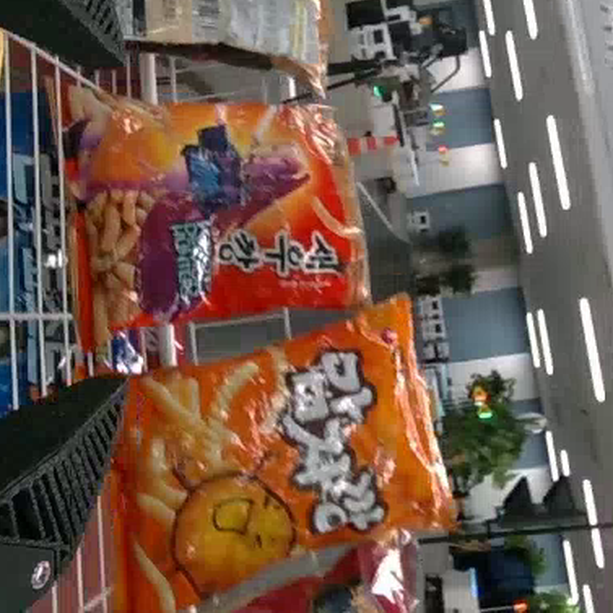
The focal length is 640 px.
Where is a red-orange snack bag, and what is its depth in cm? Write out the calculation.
Location: (270, 454)
Edges: (117, 506), (429, 410)
Size in the image = sqrt((429 - 117)**2 + (506 - 410)**2) = 326 px
Physical size ~ 21.1 cm
Distance from the camera = focal length * physical size / size in the image = 640 * 21.1 / 326 = 41.4 cm
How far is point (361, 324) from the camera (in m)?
0.46
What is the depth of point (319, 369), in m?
0.43
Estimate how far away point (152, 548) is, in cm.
38.3
